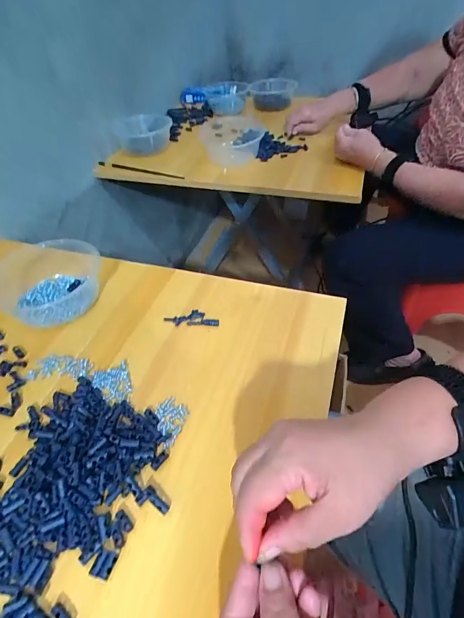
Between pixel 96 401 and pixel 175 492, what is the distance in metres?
0.123

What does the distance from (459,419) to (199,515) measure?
0.708 feet

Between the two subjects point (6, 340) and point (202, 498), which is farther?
point (6, 340)

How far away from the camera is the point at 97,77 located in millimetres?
1070

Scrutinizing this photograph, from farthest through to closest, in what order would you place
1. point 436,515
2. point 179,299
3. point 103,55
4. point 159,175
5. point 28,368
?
1. point 103,55
2. point 159,175
3. point 179,299
4. point 28,368
5. point 436,515

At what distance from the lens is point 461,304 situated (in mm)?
784

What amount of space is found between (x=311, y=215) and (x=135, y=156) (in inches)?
22.15

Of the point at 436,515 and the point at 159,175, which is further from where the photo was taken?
the point at 159,175

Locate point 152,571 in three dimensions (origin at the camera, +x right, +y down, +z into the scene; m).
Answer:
(-0.061, 0.201, 0.271)

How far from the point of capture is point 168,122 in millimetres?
775

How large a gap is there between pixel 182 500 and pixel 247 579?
98 millimetres

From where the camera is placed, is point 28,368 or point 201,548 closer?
point 201,548

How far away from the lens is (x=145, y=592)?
0.262 metres

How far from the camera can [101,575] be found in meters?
0.266

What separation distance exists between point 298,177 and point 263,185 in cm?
7.6

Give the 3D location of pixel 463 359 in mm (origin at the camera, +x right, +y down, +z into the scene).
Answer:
(172, 38, 263)

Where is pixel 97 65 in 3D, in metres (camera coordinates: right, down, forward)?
(-0.393, -0.712, 1.032)

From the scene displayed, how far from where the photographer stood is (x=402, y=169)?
0.639 m

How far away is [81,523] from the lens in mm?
286

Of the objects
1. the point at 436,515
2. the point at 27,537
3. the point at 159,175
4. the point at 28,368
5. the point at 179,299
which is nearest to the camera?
the point at 436,515

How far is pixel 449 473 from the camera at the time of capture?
247 millimetres

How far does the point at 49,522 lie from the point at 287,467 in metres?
0.214

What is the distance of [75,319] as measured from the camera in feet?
1.473
